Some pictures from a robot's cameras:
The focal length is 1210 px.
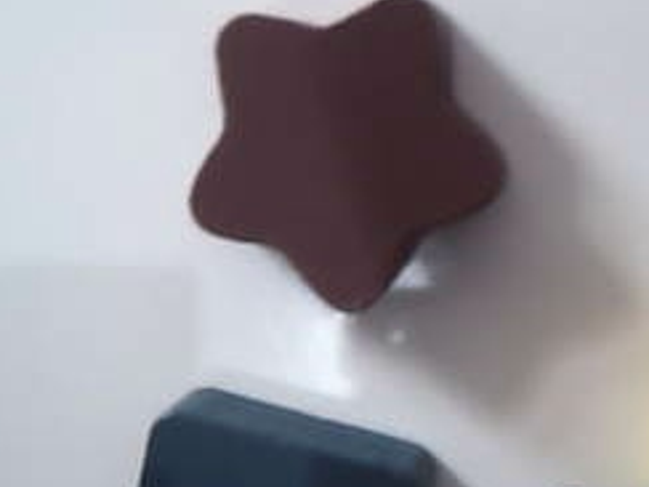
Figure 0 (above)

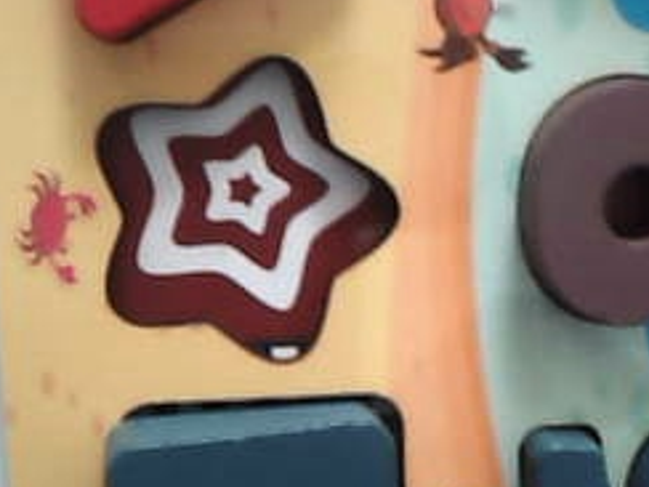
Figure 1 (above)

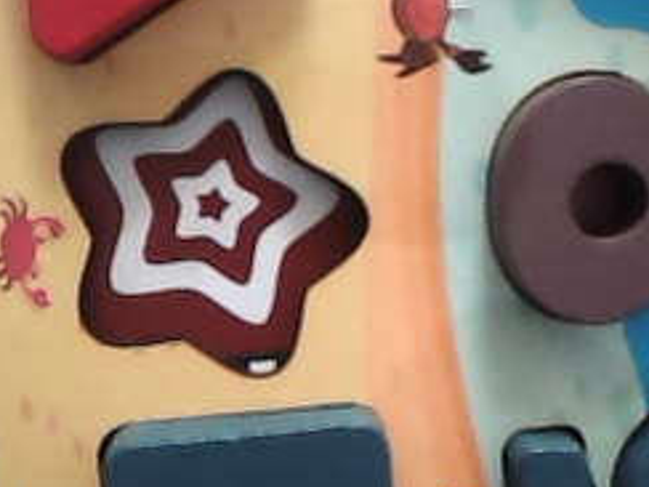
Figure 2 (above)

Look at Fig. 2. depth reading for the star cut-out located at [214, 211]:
14 cm.
